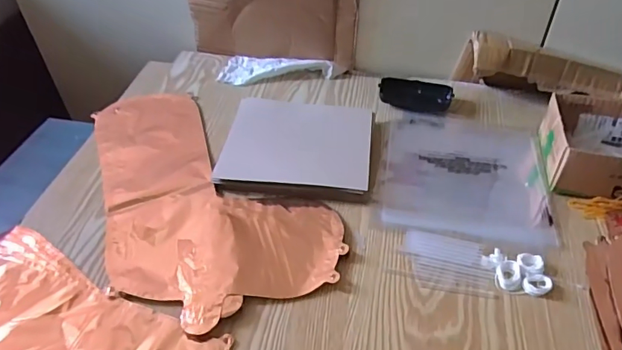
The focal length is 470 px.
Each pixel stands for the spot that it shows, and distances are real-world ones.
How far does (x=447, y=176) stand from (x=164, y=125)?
0.418m

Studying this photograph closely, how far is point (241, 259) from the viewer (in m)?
0.525

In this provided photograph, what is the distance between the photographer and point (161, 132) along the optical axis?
0.702 meters

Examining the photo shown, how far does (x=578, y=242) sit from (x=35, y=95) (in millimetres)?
1208

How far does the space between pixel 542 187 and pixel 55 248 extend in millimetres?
594

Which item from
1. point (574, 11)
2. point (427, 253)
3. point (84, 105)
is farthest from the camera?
point (84, 105)

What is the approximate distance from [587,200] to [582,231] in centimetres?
5.9

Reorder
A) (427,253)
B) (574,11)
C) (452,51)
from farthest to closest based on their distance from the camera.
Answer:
(452,51)
(574,11)
(427,253)

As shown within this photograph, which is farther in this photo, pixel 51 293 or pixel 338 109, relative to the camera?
pixel 338 109

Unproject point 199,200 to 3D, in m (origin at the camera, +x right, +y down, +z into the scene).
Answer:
(-0.138, 0.031, 0.590)

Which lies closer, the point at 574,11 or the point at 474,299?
the point at 474,299

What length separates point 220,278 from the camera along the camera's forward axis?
505 millimetres

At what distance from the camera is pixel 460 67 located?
775mm

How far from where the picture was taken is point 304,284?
1.642 ft

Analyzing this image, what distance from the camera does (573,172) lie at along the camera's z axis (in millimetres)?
561

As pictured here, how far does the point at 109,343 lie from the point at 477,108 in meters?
0.597

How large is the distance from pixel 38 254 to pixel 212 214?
0.195 metres

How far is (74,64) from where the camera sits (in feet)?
3.422

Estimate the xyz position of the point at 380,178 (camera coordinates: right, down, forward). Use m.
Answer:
(0.092, 0.004, 0.620)

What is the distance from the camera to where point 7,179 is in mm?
675

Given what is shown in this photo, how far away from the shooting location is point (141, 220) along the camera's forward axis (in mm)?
566

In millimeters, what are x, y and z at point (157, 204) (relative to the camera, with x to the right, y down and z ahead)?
(-190, 36, 588)

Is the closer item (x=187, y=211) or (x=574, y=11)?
(x=187, y=211)
